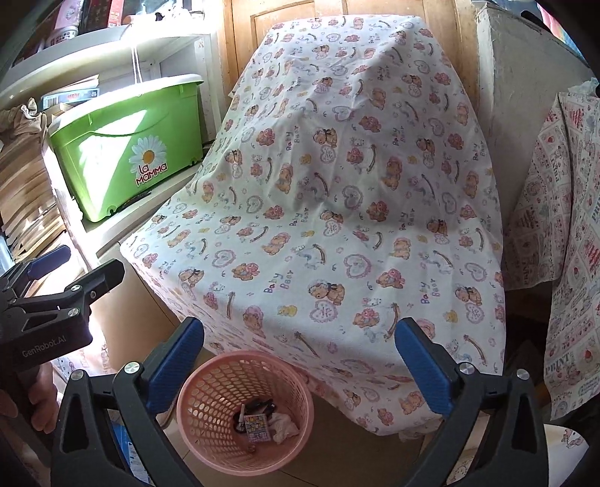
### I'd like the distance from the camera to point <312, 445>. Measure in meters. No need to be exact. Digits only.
0.38

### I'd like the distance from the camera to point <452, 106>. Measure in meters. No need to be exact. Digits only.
0.28

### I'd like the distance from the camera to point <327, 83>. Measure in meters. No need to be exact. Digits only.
0.31

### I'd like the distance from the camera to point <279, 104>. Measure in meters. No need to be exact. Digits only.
0.35

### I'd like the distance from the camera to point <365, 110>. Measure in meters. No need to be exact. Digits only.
0.28

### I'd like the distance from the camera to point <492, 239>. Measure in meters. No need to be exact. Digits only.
0.28

